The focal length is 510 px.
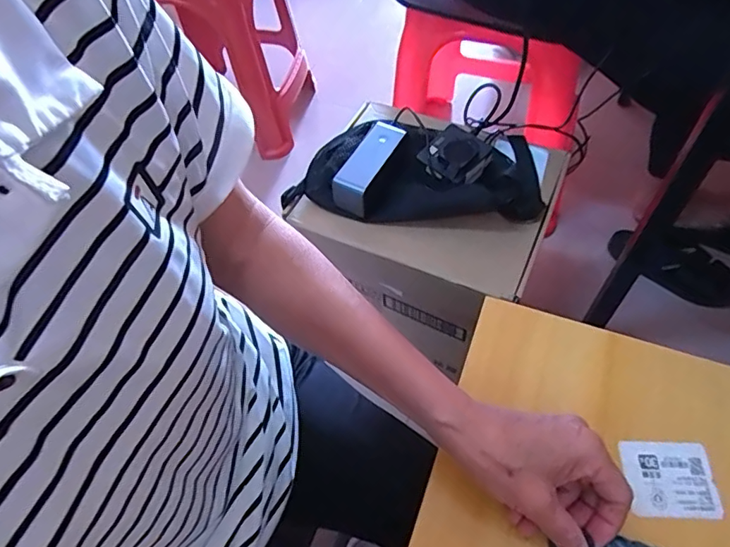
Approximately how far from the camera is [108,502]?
0.239 metres

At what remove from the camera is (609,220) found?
3.677 ft

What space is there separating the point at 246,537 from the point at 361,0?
1929 millimetres

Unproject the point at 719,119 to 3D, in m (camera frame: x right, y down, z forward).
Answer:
(0.568, -0.246, 0.796)

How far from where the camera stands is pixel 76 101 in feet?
0.637

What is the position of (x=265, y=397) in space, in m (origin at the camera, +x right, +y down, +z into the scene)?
(-0.079, 0.099, 0.412)

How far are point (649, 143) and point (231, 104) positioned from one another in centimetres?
94.9

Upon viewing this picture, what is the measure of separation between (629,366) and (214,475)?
316mm

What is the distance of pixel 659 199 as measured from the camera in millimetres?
1007

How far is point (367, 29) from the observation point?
6.101 ft

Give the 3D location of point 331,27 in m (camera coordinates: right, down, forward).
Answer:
(-0.124, -0.944, 1.962)

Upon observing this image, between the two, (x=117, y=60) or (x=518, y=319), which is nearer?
(x=117, y=60)

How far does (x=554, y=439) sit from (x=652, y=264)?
873mm

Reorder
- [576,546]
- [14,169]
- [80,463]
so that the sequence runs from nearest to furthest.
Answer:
[14,169] < [80,463] < [576,546]

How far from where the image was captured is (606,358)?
396mm

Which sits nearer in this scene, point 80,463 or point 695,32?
point 80,463

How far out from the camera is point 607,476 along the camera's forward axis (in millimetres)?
298

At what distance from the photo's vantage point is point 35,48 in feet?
0.609

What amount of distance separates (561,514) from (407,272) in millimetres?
371

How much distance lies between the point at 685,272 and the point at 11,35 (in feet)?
3.621

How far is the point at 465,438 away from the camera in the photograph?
30.3 centimetres

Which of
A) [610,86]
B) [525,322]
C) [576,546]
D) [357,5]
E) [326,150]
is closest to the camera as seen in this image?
[576,546]

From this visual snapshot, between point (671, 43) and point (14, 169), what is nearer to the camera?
point (14, 169)
